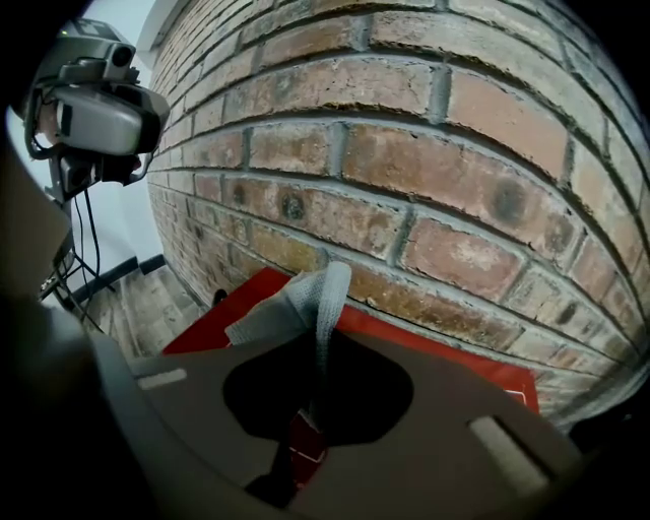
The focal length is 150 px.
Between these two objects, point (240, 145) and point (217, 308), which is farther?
point (240, 145)

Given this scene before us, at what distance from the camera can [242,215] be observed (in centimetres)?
20.2

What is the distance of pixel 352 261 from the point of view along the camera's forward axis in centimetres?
15.1

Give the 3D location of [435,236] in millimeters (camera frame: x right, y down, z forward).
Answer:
(88, -15, 106)

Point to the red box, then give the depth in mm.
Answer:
[224,309], 121 mm

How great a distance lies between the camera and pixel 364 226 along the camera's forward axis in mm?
132

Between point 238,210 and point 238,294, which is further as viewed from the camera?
point 238,210

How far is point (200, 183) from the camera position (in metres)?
0.227

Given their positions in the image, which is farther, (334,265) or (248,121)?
(248,121)

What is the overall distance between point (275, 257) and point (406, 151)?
186 mm

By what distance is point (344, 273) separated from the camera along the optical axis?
4.23 inches

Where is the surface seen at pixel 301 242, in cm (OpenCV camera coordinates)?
(-2.7, -1.4, 17.1)

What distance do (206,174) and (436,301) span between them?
1.215 feet

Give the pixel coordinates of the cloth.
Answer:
[305,299]

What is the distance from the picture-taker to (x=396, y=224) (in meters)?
0.118

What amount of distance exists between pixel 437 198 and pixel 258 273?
0.184 meters

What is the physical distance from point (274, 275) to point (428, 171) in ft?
0.562

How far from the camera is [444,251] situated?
107mm

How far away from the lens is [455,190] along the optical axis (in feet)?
0.283
